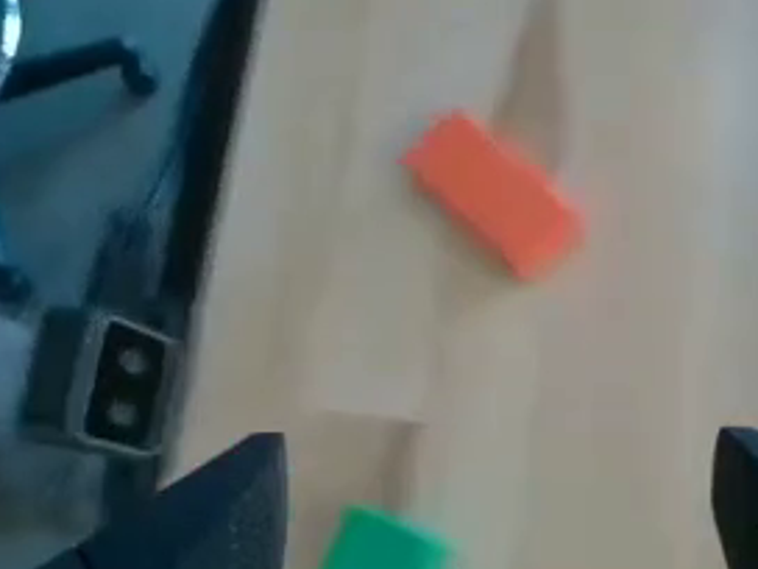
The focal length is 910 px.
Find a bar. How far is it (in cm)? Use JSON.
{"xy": [494, 196], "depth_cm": 31.1}
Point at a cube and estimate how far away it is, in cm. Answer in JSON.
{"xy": [383, 567], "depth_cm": 27.1}
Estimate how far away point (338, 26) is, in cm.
36.8
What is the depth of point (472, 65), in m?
0.345
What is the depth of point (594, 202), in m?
0.316
